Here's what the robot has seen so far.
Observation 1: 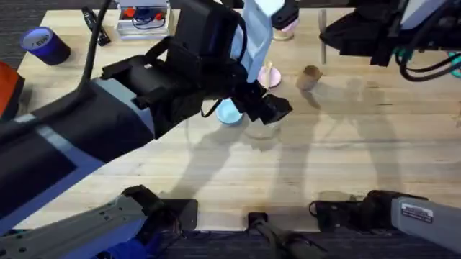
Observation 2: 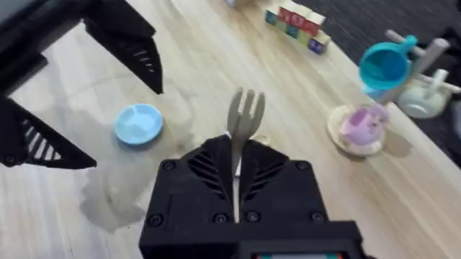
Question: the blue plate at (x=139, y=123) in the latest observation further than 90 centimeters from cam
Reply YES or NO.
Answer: NO

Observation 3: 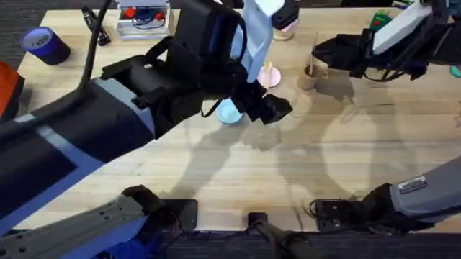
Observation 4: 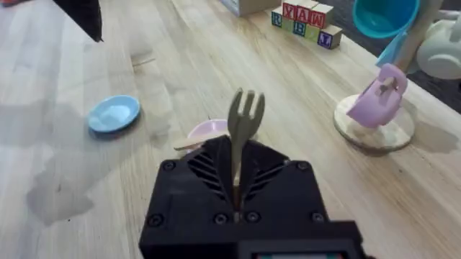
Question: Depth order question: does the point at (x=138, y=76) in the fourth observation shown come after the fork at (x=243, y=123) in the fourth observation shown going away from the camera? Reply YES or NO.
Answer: YES

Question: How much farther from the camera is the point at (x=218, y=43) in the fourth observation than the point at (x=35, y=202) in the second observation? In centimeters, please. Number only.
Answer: 15.5

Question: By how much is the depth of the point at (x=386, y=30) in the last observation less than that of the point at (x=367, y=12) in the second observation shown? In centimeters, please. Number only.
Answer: 174.3

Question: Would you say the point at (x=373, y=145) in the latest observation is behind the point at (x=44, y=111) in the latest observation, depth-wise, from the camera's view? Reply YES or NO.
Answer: NO

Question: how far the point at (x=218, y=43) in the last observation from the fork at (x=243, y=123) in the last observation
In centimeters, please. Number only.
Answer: 39.2

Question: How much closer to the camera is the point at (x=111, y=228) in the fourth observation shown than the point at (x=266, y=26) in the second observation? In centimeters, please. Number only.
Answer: 30.8

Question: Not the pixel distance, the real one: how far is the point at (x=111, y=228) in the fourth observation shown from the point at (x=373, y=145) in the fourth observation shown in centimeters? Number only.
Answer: 32.2

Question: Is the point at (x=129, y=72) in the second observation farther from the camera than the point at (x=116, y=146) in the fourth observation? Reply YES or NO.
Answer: YES

